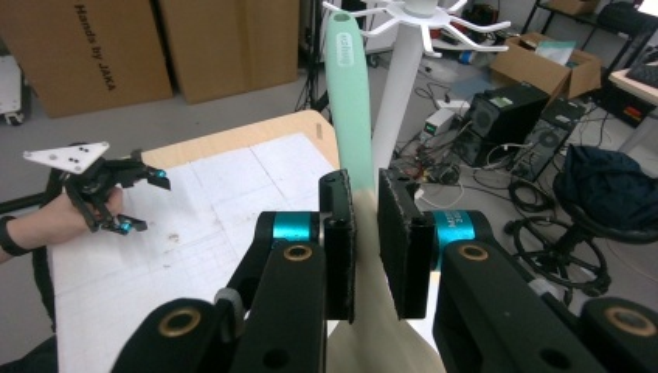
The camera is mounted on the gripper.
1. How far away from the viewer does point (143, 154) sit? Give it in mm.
714
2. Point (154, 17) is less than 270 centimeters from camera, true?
Yes.
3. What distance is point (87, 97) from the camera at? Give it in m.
1.811
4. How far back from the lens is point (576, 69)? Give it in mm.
2048
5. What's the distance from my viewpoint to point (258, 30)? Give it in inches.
77.5
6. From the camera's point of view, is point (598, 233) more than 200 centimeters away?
No.
